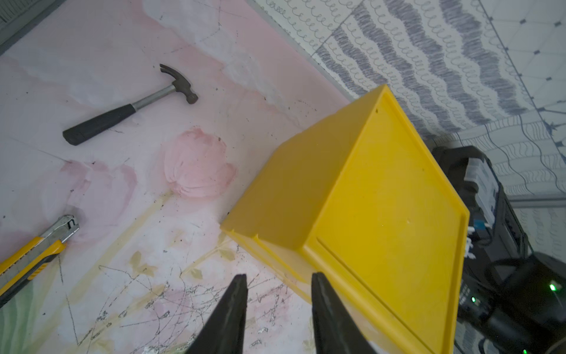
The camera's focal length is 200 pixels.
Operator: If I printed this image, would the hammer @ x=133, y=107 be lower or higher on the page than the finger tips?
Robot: Higher
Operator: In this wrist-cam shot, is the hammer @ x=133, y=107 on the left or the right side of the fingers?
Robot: Left
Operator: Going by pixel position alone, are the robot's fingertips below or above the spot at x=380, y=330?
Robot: Above
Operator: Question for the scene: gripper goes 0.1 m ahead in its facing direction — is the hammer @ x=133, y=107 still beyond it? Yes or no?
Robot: Yes
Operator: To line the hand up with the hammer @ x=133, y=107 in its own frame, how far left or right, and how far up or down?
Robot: Left by 0.211 m; up by 0.038 m
